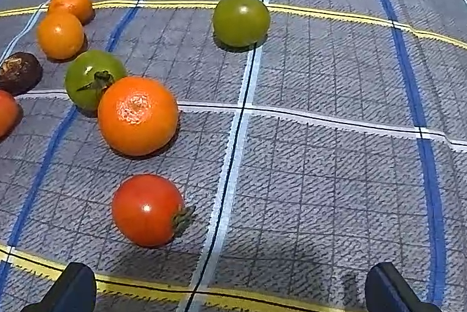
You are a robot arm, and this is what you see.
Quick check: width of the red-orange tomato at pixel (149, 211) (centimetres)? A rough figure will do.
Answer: That'd be about 3 centimetres.
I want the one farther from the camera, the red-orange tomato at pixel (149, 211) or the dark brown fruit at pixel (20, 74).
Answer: The farther one is the dark brown fruit.
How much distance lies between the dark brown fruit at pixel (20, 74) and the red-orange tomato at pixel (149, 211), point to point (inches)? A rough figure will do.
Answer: Best guess: 6 inches.
